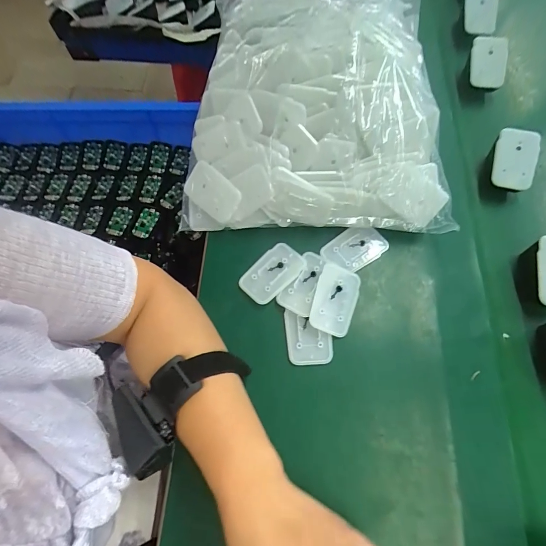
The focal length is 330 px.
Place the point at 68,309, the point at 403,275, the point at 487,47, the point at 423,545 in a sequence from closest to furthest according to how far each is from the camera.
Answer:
the point at 68,309
the point at 423,545
the point at 403,275
the point at 487,47

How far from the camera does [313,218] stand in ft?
1.154

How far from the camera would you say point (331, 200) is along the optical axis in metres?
0.338

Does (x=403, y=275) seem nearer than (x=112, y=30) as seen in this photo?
Yes

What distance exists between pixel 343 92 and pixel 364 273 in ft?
0.571

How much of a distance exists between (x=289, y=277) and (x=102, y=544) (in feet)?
0.880

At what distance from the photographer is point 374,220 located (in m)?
0.348

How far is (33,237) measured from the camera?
0.715 feet

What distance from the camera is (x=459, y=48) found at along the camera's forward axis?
1.528 feet

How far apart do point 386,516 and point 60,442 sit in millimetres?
253

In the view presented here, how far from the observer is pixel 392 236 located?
0.358 metres

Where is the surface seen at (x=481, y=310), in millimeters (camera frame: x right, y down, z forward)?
(208, 38, 331)

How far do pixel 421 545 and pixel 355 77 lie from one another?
1.324ft

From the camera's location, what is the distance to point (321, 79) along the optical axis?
0.327m

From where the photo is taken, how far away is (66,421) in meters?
0.210

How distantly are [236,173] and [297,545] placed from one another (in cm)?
31.4

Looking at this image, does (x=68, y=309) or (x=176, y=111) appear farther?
(x=176, y=111)

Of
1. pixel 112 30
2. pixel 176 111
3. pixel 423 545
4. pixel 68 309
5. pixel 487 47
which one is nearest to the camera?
pixel 68 309

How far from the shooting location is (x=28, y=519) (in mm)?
187

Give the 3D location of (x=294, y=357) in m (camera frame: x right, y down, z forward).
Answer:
(0.021, 0.083, 0.324)

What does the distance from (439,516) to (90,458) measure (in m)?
0.276

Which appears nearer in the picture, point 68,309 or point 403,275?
point 68,309

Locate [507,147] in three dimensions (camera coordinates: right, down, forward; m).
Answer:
(0.255, -0.137, 0.362)
